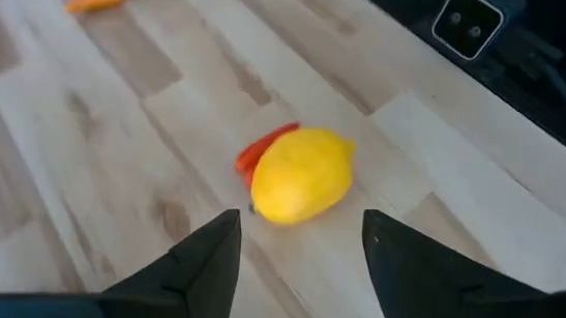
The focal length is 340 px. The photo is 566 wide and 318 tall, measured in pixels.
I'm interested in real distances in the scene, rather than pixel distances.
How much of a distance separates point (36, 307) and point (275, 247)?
181 mm

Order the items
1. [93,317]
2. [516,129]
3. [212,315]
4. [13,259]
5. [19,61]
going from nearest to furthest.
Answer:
1. [93,317]
2. [212,315]
3. [13,259]
4. [516,129]
5. [19,61]

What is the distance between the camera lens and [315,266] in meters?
0.203

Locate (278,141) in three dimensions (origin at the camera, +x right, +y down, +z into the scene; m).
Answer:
(-0.003, -0.010, 0.198)

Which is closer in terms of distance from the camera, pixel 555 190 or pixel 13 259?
pixel 13 259

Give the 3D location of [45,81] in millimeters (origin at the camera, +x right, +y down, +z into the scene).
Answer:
(-196, -64, 271)

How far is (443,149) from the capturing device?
0.241 m

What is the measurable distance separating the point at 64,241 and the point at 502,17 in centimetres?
32.8

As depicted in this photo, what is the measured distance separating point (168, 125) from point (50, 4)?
0.193 metres

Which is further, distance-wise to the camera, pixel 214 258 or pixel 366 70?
pixel 366 70

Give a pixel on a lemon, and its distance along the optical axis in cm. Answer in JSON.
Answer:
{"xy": [302, 174], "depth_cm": 18.4}

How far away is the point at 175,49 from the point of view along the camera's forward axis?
28.7cm

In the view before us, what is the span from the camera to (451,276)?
64 mm

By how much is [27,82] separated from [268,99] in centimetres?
20.1

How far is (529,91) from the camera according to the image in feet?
0.827

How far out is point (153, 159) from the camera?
237mm

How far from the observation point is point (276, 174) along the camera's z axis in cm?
18.6

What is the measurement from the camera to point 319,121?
25.2 centimetres
